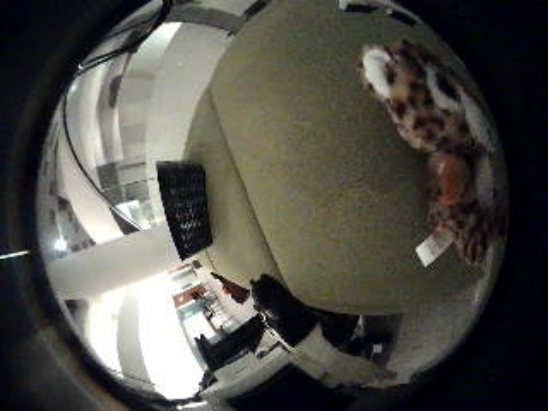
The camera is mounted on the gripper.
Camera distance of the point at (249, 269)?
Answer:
13.6in.
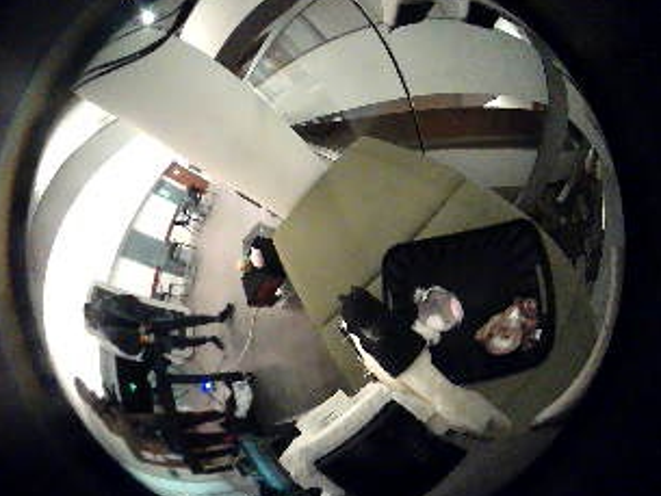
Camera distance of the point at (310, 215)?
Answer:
30.2in.
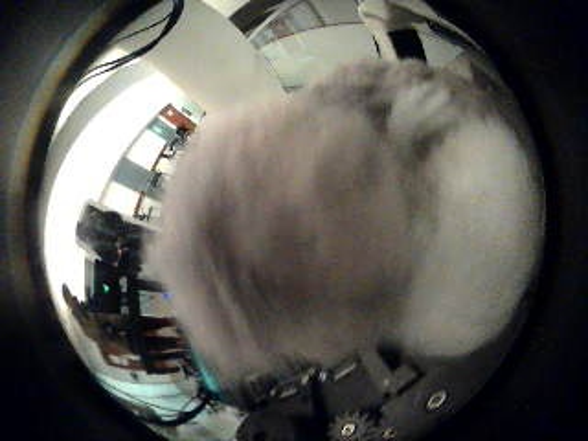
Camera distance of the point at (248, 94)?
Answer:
27.4in.
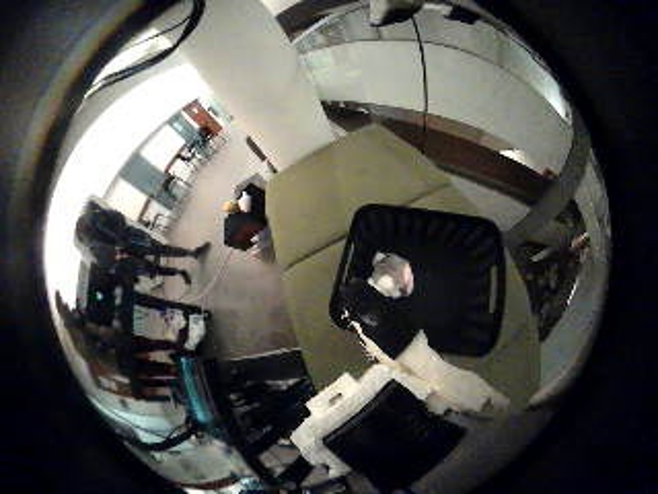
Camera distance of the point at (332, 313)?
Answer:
12.2in.
